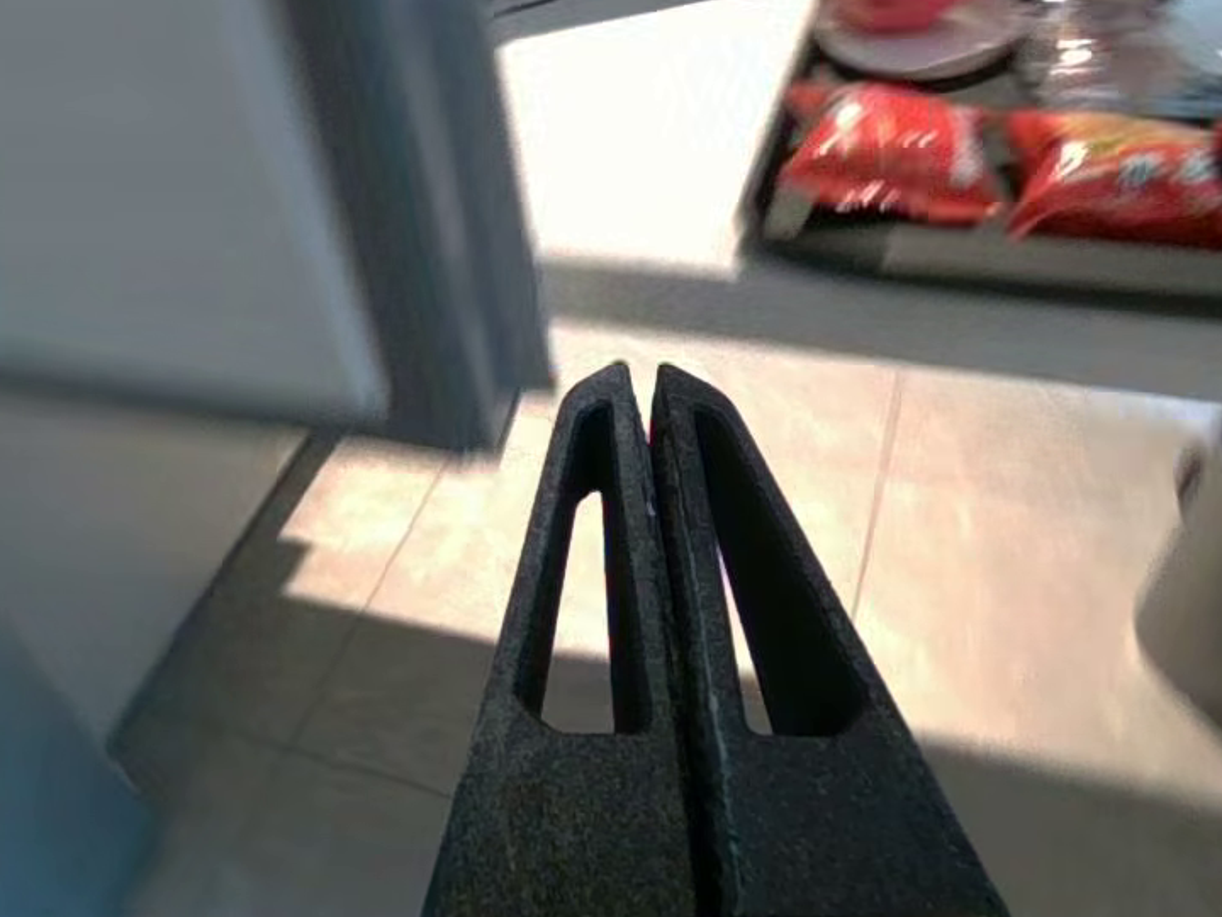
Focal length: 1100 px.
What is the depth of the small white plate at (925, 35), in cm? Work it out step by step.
True size ≈ 10.1 cm
Endpoints: (824, 52), (1022, 20)
Size in pixels = √((1022 − 824)² + (52 − 20)²) = 201 px
Depth = focal length × true size ÷ size in pixels = 1100 × 10.1 ÷ 201 = 55.3 cm
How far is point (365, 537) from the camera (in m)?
1.51
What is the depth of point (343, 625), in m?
1.40
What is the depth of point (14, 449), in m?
1.01
